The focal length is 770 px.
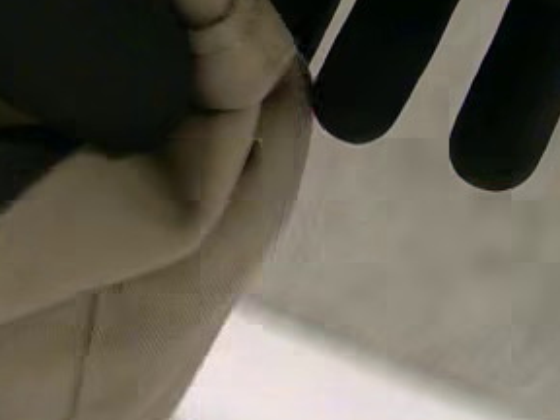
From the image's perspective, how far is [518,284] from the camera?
1.889 feet

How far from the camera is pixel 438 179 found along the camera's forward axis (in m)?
0.564

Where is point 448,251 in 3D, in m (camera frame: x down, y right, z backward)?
(0.030, 0.124, -0.575)

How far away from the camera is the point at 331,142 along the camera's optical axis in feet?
1.857

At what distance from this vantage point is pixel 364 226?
1.892 ft

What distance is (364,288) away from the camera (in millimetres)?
587

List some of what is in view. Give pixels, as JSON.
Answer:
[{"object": "garment", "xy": [32, 284]}]

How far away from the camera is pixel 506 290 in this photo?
0.578 m

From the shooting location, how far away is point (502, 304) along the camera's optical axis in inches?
22.83

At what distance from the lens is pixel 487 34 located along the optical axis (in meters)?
0.538

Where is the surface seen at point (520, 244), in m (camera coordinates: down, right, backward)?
(0.024, 0.175, -0.569)
